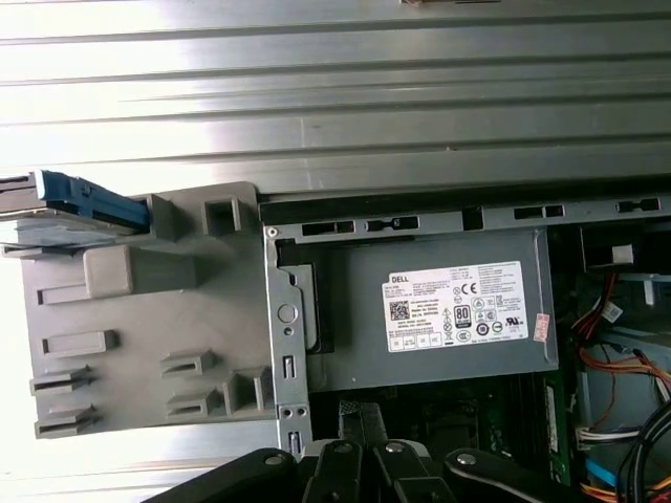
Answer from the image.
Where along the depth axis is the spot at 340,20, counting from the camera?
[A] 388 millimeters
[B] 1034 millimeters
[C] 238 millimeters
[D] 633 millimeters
A
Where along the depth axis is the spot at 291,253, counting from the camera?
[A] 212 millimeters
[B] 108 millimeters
A
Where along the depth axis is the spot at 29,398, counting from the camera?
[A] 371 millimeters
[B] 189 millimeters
A
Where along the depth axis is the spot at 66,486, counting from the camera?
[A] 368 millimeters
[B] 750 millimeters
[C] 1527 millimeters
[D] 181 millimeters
A
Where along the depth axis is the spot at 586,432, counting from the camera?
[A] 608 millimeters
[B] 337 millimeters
B
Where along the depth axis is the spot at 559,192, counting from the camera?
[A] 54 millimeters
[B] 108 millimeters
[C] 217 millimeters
C
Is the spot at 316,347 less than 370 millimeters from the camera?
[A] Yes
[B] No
A
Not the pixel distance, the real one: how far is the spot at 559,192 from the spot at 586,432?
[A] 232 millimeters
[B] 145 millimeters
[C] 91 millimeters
A
